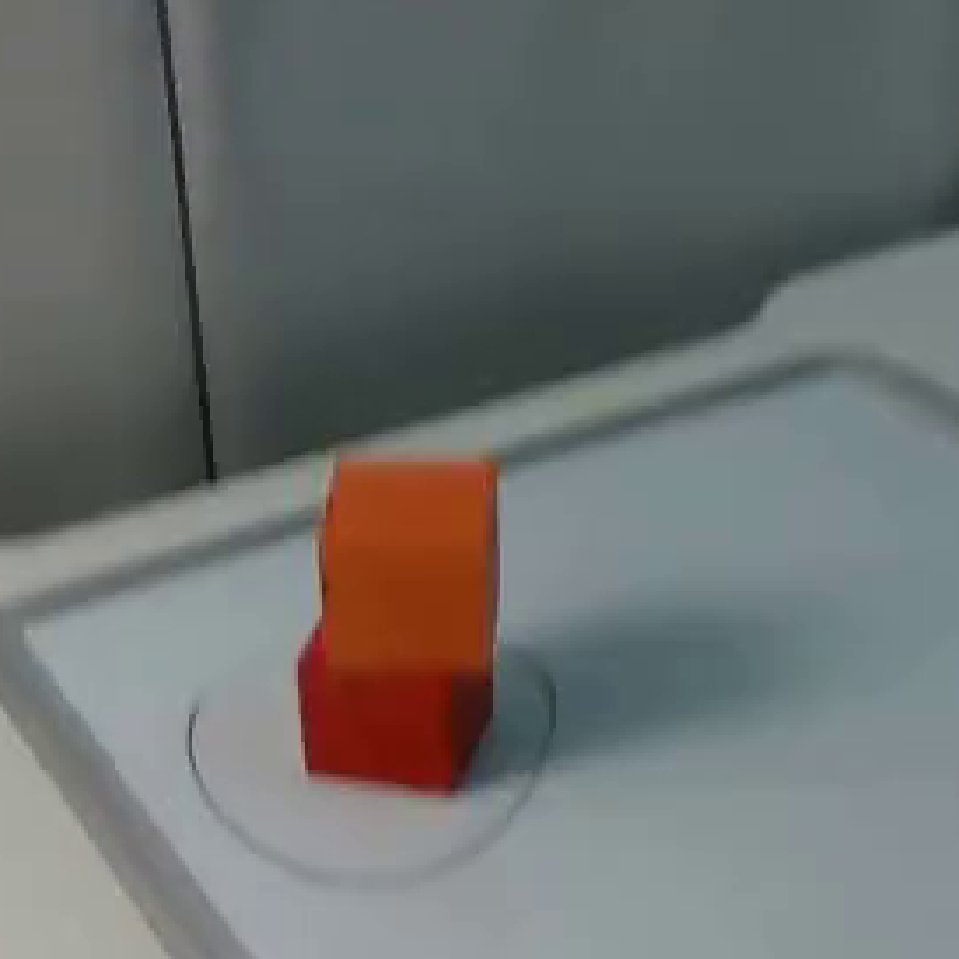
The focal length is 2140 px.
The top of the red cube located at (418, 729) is 52 mm above the table.
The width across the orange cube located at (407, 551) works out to 50 mm.
